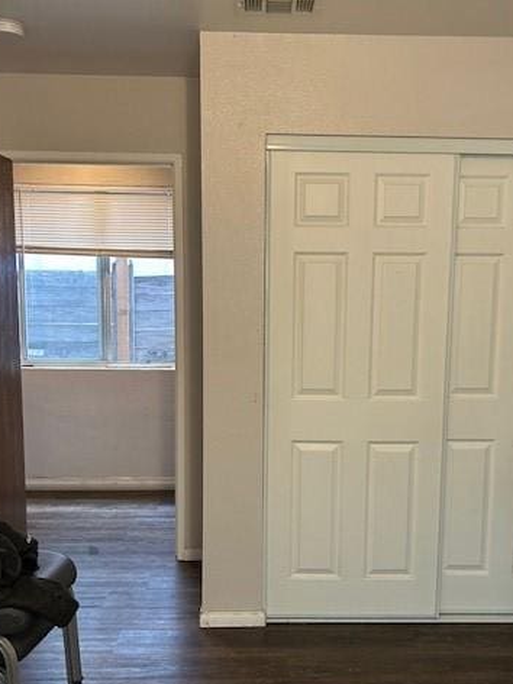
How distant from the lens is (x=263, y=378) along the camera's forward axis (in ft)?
8.91

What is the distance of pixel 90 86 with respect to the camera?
3.33 metres

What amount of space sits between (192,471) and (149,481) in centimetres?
137

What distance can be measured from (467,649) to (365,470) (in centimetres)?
83

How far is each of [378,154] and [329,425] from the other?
1.11 m

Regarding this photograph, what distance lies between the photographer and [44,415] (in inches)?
188

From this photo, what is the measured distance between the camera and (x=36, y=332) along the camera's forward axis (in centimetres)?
485

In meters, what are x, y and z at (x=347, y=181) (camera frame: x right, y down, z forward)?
(0.36, -0.64, 2.66)

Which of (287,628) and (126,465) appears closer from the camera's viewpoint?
(287,628)

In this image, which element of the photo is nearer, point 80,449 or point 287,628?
point 287,628

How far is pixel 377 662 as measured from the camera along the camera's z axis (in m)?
2.52

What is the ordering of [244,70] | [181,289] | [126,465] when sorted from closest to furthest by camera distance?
[244,70] < [181,289] < [126,465]

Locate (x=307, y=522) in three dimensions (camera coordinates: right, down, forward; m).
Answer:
(0.22, 0.77, 2.79)

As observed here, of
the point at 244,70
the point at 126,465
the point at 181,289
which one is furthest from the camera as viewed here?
the point at 126,465

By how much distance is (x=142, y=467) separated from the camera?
476 centimetres

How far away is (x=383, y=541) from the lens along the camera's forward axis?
2.79m

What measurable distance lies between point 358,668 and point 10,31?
9.10ft

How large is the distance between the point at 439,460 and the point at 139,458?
2.59m

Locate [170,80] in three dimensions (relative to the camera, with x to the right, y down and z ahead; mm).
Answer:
(-422, -1282, 3332)

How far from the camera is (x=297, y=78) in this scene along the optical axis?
8.57 feet

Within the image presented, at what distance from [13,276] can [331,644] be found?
2319mm

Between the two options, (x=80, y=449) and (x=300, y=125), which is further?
(x=80, y=449)

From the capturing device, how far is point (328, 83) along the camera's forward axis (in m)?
2.61
